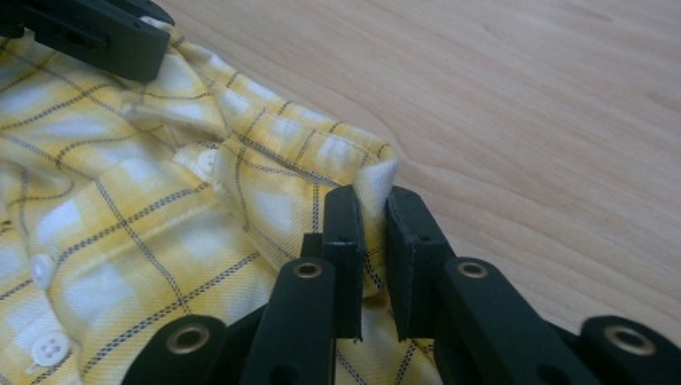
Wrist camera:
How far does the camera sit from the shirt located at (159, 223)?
Around 98 millimeters

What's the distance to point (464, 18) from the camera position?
Around 210 millimeters

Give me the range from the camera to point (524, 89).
Around 176 millimeters

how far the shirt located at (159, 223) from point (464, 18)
Around 203 millimeters

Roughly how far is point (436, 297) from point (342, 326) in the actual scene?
Around 21 millimeters

